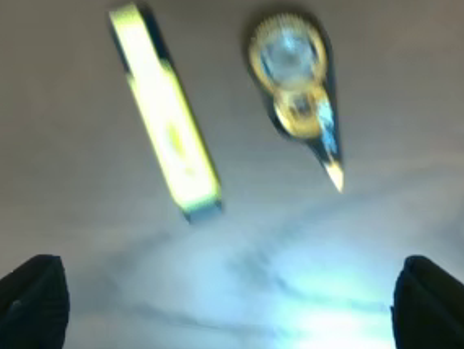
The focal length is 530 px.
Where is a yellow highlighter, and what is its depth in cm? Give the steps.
Pixel: (191, 176)
Endpoints: (143, 119), (185, 103)
Span in pixels = sqrt((185 - 143)^2 + (119 - 103)^2) = 45 px
Physical span: about 2.4 cm
Distance = focal length * physical span / span in pixels = 530 * 2.4 / 45 = 28.3 cm
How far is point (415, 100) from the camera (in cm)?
29.3
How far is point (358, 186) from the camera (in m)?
0.30
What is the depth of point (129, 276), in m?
0.30
